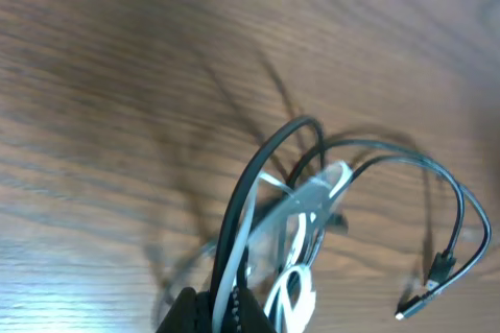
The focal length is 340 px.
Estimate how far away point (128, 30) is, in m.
0.193
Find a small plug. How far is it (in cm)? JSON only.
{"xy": [446, 261], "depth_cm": 31.3}
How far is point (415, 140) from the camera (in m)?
0.296
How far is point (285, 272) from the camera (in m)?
0.237
